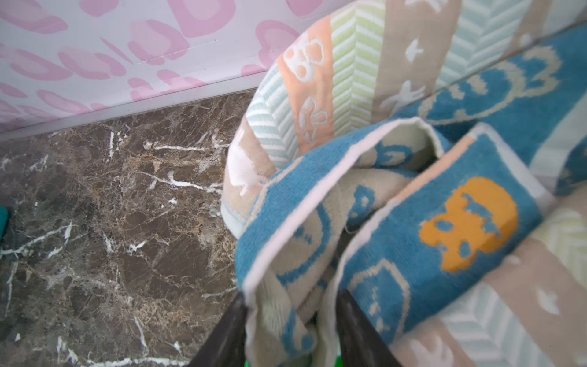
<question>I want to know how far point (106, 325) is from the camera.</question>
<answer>24.2 cm</answer>
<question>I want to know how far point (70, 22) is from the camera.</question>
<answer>21.3 cm</answer>
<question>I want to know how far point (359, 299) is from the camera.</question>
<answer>9.8 cm</answer>
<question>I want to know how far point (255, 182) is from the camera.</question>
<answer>10.4 cm</answer>
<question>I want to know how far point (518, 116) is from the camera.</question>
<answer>11.6 cm</answer>
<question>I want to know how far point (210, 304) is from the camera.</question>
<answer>21.1 cm</answer>
